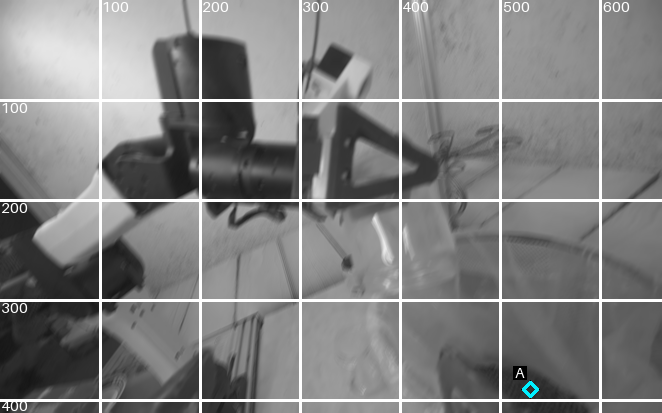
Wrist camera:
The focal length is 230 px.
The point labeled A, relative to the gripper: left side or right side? Pretty sure it's right.
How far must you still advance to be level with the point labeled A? The point labeled A is 12.6 centimetres ahead.
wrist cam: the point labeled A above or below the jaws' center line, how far Move 24.9 centimetres down.
